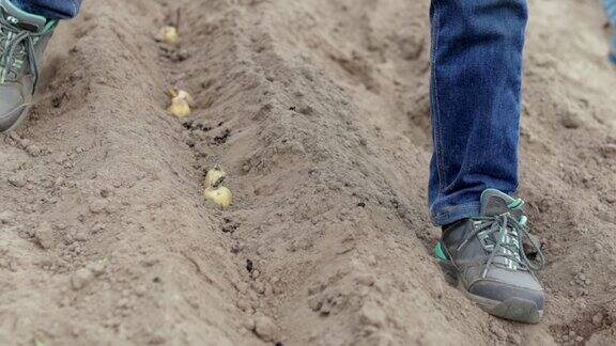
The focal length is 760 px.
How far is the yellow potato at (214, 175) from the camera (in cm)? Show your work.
Edge pixels: (215, 165), (215, 187)
Actual span ≈ 8.1 cm
Apparent span = 187 − 165 = 22 px
Distance = focal length × actual span ÷ apparent span = 760 × 8.1 ÷ 22 = 279.8 cm
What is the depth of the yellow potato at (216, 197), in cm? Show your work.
Edge pixels: (203, 195), (232, 195)
Actual span ≈ 10.4 cm
Apparent span = 232 − 203 = 29 px
Distance = focal length × actual span ÷ apparent span = 760 × 10.4 ÷ 29 = 272.6 cm
